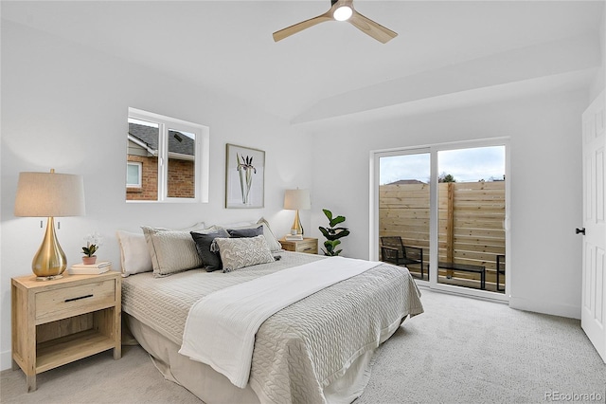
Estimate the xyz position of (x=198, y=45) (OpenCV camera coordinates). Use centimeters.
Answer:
(-98, -147, 292)

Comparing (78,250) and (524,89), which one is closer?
(78,250)

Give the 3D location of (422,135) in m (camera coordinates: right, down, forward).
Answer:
(1.61, -0.90, 4.21)

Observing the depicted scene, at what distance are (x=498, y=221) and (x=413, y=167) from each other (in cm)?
126

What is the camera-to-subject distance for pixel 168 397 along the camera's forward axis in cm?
191

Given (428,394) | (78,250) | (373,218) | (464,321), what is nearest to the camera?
(428,394)

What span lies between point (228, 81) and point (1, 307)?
281 centimetres

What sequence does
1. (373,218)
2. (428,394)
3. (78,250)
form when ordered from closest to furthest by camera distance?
1. (428,394)
2. (78,250)
3. (373,218)

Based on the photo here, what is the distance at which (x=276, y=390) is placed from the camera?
1445 mm

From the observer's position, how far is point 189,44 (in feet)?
9.46

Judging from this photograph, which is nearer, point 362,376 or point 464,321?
point 362,376

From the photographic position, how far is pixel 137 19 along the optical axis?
8.27 ft

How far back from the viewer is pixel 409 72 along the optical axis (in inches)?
141

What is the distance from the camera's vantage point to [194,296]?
203cm

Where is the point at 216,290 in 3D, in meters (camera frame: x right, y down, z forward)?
(-0.59, 0.60, 2.11)

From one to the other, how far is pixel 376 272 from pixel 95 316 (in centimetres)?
239

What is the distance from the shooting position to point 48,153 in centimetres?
240

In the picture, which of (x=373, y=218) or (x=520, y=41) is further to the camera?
(x=373, y=218)

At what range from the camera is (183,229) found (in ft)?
10.8

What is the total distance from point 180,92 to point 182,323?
2.40 meters

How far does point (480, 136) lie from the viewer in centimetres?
380

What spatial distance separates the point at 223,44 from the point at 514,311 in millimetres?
4125

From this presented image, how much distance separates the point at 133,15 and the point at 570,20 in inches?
143
